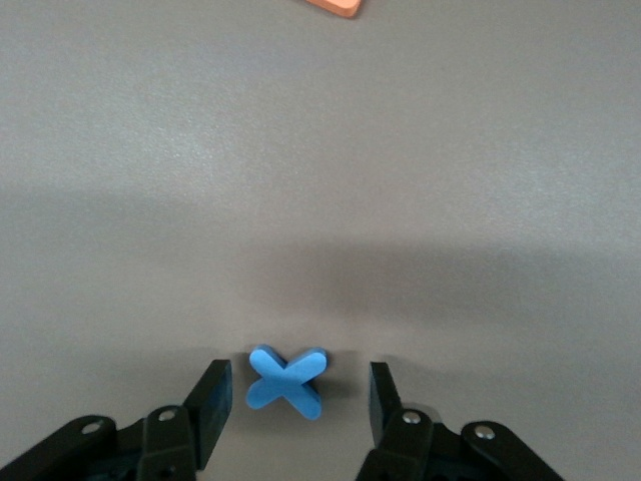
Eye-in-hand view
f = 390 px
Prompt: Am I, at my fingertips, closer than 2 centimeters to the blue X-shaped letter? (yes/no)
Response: yes

